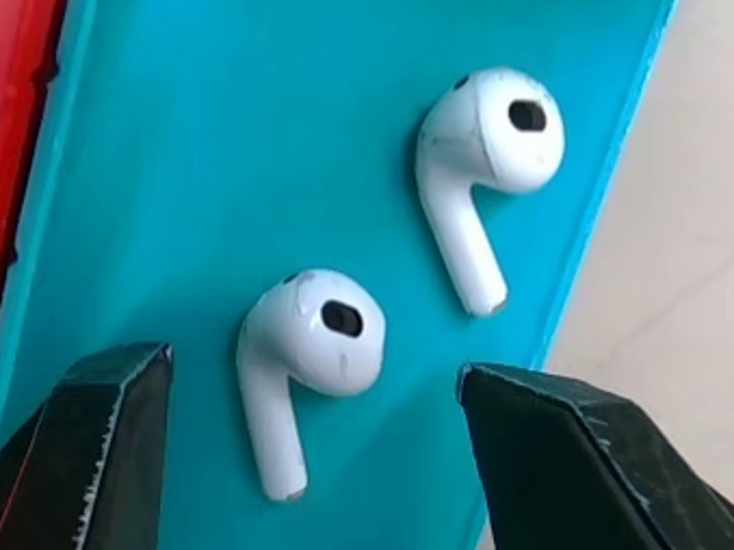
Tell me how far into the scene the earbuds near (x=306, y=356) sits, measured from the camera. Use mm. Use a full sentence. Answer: The earbuds near (x=306, y=356) lies at roughly 97 millimeters from the camera.
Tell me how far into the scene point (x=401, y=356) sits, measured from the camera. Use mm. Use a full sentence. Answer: Point (x=401, y=356) lies at roughly 112 millimeters from the camera.
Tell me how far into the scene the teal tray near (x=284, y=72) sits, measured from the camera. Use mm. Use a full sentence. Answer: The teal tray near (x=284, y=72) lies at roughly 101 millimeters from the camera.
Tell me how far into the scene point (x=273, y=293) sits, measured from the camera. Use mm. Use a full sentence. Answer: Point (x=273, y=293) lies at roughly 101 millimeters from the camera.
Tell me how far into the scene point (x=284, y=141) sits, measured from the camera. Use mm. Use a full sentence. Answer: Point (x=284, y=141) lies at roughly 103 millimeters from the camera.
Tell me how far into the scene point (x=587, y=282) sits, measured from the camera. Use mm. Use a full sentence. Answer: Point (x=587, y=282) lies at roughly 119 millimeters from the camera.
